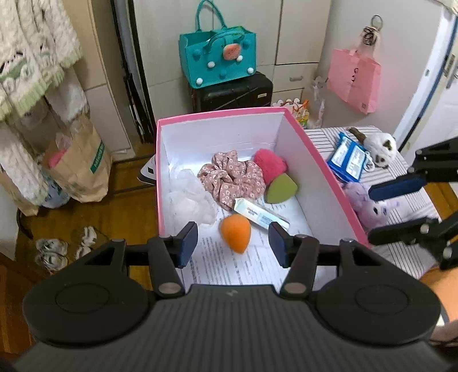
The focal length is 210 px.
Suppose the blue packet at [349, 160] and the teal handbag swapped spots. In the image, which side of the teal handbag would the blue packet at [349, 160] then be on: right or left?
left

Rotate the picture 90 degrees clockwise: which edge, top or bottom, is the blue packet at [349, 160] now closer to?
bottom

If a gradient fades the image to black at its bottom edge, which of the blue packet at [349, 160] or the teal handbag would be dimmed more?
the blue packet

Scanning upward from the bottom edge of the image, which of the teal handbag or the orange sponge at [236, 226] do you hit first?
the orange sponge

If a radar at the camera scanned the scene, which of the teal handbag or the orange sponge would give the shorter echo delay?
the orange sponge

